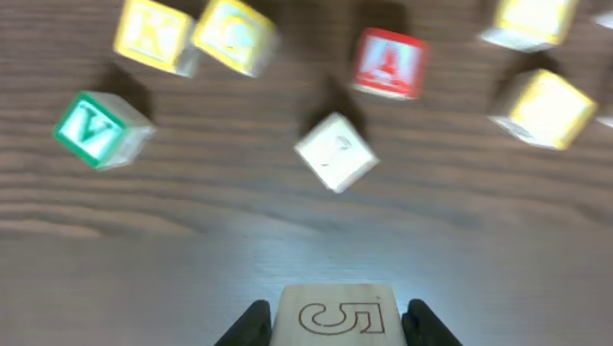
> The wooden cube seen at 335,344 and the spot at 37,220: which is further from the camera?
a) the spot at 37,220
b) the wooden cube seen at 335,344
a
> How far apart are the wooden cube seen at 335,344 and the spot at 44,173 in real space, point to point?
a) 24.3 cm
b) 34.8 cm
a
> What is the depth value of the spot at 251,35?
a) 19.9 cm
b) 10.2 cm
a
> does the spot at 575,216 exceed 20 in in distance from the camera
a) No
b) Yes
a
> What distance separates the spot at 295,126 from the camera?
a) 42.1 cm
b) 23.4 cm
b
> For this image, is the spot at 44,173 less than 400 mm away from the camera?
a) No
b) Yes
b
